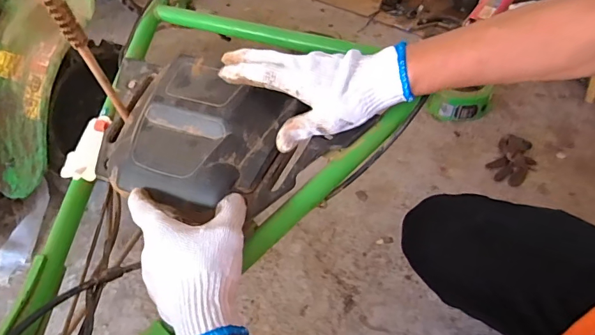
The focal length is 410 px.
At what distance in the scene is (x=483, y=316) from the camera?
1.728 ft

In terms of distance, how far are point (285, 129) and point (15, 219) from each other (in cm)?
94.0

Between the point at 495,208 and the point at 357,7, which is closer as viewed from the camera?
the point at 495,208

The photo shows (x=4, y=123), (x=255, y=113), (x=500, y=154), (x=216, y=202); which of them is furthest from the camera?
(x=500, y=154)

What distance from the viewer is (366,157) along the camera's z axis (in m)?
0.455

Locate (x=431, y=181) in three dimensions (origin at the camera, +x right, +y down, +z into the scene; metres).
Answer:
(0.331, 0.035, 1.017)

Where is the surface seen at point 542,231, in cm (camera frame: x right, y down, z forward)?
(30.1, 7.8, 50.8)

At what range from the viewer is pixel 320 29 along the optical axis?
5.278 ft

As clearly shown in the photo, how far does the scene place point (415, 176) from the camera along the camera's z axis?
3.381ft

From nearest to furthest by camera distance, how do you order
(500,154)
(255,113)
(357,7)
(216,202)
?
(216,202), (255,113), (500,154), (357,7)

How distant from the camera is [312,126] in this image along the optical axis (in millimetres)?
438

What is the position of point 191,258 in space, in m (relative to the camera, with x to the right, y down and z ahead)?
(-0.088, 0.076, 0.343)

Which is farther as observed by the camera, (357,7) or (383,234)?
(357,7)

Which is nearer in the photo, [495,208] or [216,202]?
[216,202]

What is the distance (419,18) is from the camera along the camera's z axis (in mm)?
1545

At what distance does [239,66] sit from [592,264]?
45.7cm

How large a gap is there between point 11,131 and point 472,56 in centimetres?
81.3

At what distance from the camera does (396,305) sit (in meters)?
0.818

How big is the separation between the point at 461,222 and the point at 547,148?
72.5cm

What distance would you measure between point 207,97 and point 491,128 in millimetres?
933

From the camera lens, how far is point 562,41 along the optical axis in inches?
14.31

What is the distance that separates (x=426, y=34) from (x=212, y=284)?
1367 mm

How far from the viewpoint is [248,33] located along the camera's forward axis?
59.2 cm
